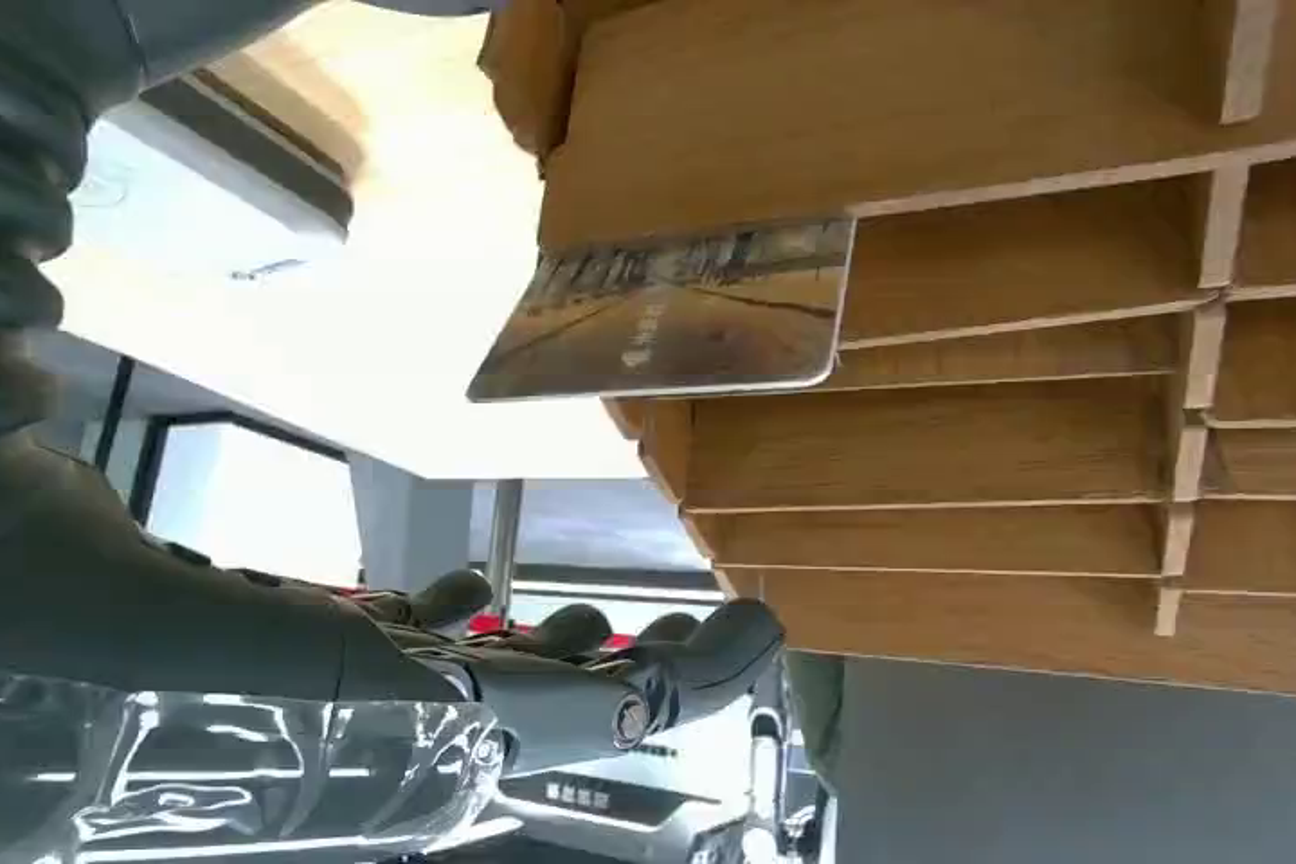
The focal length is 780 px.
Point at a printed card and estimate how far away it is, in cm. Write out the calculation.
Position in the image: (668, 315)
Endpoints: (509, 319), (840, 301)
Size in pixels = √((840 − 509)² + (319 − 301)²) = 331 px
Physical size ≈ 5.3 cm
Depth = focal length × physical size / size in pixels = 780 × 5.3 / 331 = 12.5 cm
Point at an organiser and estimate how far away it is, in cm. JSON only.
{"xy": [992, 108], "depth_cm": 11.4}
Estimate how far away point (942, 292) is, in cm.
13.6
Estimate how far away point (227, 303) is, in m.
0.393
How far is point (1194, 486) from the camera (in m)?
0.142
